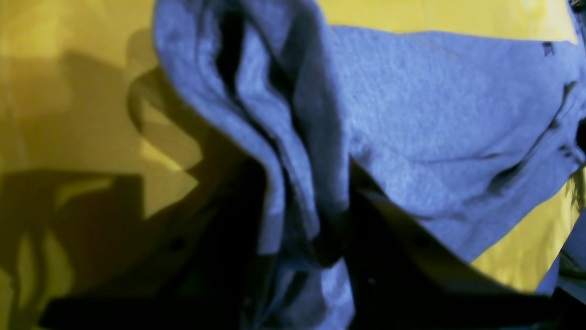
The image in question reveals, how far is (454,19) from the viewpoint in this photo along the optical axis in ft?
0.638

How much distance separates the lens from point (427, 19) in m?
0.182

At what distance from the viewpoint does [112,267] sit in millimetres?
98

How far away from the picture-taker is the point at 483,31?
0.687 ft

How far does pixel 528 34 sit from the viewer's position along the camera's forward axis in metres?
0.249

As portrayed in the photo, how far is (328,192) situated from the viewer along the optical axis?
0.094 meters

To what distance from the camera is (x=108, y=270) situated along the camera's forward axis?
0.097m
